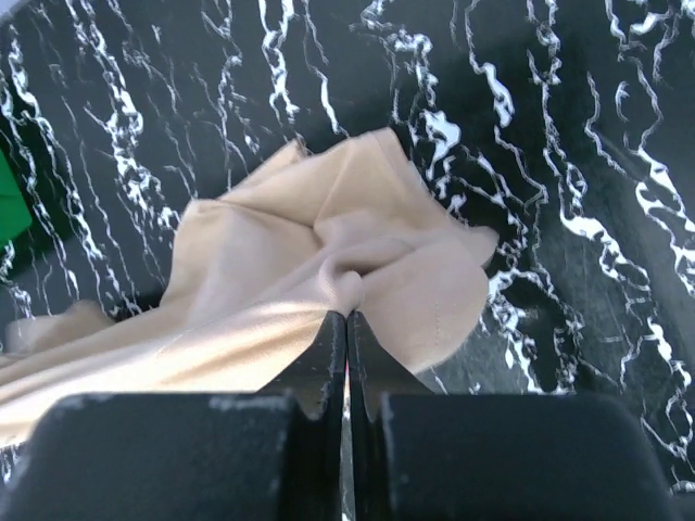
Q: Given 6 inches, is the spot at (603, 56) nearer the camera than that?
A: no
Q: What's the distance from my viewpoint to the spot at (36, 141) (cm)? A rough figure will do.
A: 54 centimeters or so.
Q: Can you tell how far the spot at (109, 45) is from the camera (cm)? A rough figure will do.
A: That's 48 centimeters.
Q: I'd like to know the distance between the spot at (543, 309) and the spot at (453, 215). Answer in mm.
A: roughly 110 millimeters
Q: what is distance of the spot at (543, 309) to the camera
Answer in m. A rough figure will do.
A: Roughly 0.36 meters.
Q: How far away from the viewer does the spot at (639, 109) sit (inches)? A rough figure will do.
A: Around 12 inches.
